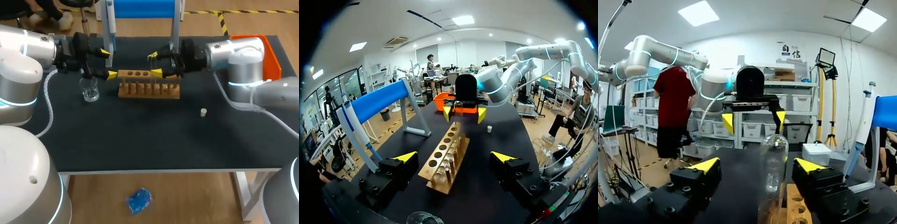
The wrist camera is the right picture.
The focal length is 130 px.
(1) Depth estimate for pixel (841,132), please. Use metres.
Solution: 1.952 m
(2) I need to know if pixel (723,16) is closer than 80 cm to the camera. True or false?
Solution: false
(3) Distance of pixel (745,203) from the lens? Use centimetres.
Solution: 25.6 cm
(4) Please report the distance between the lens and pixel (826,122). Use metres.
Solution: 2.017 m
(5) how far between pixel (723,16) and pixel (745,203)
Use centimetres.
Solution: 259.8 cm
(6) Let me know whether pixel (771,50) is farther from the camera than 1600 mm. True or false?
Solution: true
